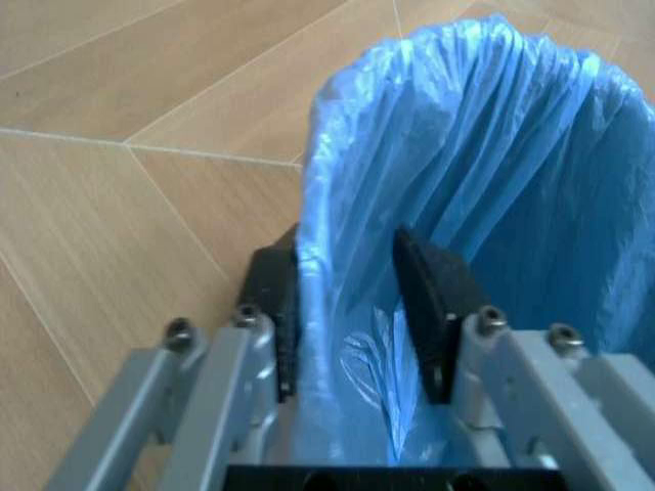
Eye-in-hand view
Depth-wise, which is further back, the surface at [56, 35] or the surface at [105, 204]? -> The surface at [56, 35] lies farther out.
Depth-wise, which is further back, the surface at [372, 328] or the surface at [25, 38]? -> The surface at [25, 38] lies farther out.
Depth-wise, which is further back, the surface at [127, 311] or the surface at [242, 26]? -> The surface at [242, 26] lies farther out.
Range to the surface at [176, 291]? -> It's roughly 0.326 m from the lens.
